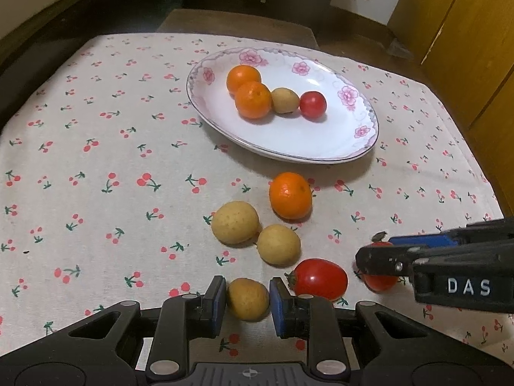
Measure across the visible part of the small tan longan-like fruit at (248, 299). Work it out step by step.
True size ≈ 2.5 cm
Edge pixels: (248, 278), (248, 322)
Apparent size = 322 − 278 = 44 px
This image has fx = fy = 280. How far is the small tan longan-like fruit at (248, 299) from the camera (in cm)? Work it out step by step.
Distance from the camera = focal length × true size / apparent size = 280 × 2.5 / 44 = 15.9 cm
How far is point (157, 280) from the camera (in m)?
0.169
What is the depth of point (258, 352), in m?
0.158
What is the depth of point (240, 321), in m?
0.166
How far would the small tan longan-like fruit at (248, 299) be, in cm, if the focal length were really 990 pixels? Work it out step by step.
Distance from the camera = focal length × true size / apparent size = 990 × 2.5 / 44 = 56.2 cm
